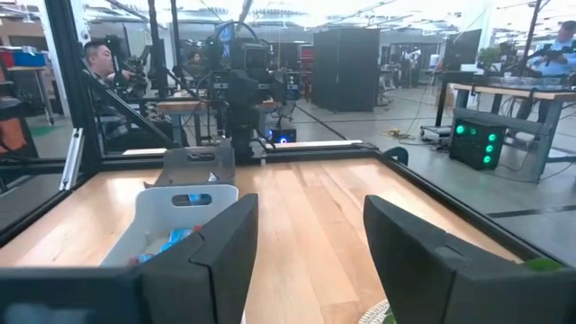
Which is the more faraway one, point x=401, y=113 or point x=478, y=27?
point x=401, y=113
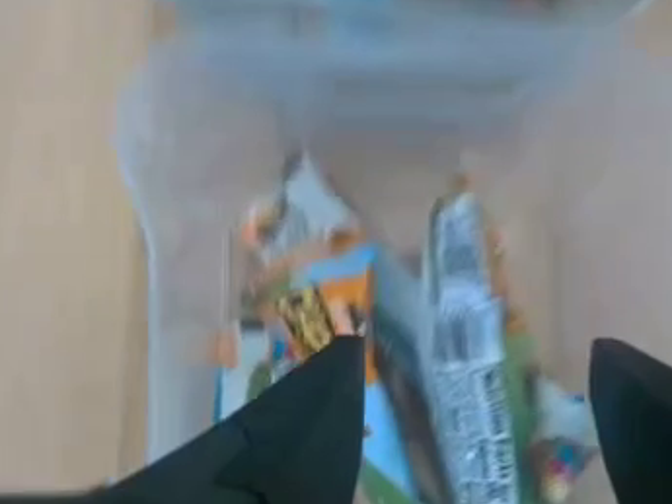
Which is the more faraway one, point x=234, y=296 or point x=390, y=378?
point x=234, y=296
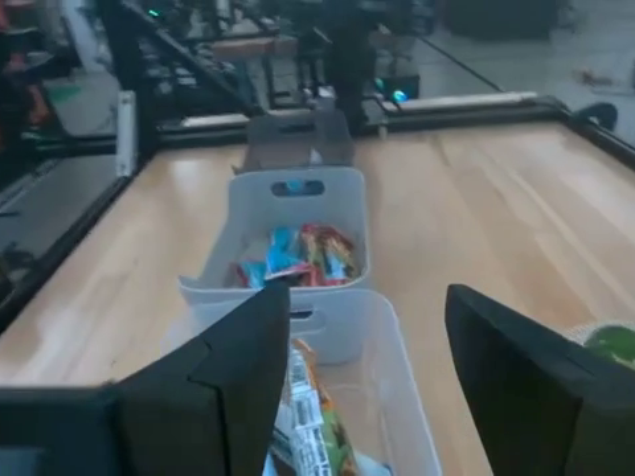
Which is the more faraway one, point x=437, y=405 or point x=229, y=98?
point x=229, y=98
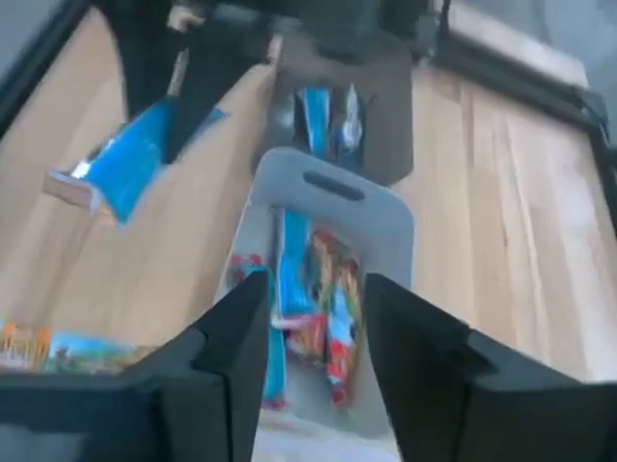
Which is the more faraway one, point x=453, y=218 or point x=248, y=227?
point x=453, y=218
